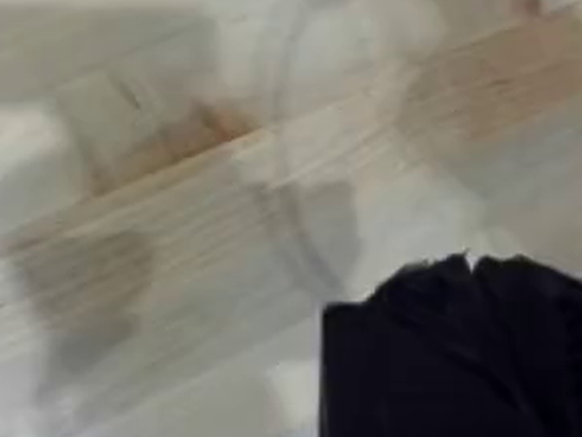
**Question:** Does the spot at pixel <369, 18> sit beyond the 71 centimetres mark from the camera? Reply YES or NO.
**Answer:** NO

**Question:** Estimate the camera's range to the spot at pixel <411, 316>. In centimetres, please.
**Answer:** 16.7 centimetres

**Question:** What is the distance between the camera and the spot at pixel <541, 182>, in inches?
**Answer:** 14.9 inches

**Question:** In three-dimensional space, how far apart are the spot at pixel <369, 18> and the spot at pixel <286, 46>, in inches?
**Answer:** 1.7 inches

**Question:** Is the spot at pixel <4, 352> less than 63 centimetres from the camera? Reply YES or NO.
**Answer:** YES

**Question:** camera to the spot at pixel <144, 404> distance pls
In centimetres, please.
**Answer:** 32.3 centimetres

